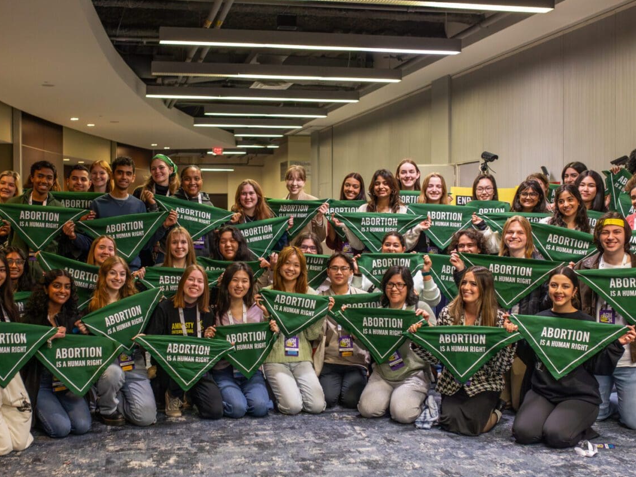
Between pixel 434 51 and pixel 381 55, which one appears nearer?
pixel 434 51

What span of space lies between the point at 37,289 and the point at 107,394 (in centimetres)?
86

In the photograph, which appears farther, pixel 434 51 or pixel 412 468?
pixel 434 51

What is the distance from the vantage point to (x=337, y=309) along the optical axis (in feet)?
18.1

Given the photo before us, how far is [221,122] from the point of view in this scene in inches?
680

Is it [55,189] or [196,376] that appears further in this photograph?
[55,189]

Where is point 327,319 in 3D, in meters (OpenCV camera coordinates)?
(0.08, 0.64, 5.79)

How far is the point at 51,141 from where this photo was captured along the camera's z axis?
16.1m

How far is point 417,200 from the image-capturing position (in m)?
6.88

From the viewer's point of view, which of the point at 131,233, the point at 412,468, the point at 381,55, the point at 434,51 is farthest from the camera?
the point at 381,55

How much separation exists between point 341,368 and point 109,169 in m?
2.73

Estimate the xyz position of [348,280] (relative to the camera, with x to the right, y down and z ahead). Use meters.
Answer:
(0.24, 0.33, 5.81)

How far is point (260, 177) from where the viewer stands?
3188 cm

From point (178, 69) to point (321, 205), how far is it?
620cm

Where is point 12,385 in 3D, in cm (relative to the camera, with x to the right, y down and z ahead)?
(-191, 92, 451)

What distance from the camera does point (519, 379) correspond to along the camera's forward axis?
537cm

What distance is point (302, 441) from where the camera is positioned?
460cm

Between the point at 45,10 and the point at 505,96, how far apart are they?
6.72 m

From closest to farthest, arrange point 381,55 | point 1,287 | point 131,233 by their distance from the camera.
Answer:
point 1,287, point 131,233, point 381,55

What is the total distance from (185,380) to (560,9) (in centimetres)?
641

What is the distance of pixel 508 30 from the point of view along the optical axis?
9.78 meters

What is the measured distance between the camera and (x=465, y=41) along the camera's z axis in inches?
423

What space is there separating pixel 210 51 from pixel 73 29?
4.85m
